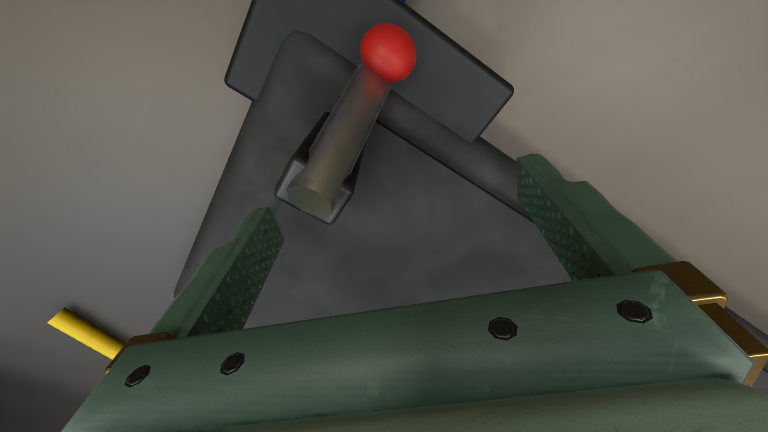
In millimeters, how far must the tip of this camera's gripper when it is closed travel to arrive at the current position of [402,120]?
48

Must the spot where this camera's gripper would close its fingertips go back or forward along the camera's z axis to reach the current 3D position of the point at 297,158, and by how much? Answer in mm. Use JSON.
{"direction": "back", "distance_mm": 35}

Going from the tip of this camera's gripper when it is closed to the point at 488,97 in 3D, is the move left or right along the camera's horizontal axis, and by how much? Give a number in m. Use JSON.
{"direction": "right", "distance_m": 0.050}

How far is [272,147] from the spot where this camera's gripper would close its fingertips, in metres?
0.077

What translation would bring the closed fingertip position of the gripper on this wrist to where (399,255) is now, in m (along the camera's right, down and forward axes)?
(0.006, 0.031, 0.057)

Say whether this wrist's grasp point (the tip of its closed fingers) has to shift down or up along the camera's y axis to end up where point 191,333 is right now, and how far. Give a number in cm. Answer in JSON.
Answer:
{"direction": "down", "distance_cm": 4.0}

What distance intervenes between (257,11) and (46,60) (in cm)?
14.0

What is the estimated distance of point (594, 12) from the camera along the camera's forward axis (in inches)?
6.73

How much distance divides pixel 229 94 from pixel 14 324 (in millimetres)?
327

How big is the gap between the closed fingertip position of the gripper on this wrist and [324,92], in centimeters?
6.6

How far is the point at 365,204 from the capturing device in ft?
0.630

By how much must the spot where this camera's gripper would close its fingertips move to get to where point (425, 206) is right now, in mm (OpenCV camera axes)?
(20, 1, 39)

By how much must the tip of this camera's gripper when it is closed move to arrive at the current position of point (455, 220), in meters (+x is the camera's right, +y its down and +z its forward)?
(0.039, 0.009, 0.043)

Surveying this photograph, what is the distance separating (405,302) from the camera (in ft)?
0.757

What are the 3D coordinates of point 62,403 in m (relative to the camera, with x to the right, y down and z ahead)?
(-0.365, 0.213, 0.379)

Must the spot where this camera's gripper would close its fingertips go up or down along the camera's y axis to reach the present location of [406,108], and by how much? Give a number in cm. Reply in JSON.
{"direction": "up", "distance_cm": 4.9}

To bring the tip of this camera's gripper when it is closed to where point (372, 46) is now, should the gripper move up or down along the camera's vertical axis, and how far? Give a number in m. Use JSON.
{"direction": "up", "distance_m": 0.065}

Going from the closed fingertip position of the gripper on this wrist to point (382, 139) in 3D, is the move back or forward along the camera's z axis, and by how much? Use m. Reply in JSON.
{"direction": "forward", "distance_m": 0.019}

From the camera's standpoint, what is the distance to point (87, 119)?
0.208 meters

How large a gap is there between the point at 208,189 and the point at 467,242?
0.178 metres
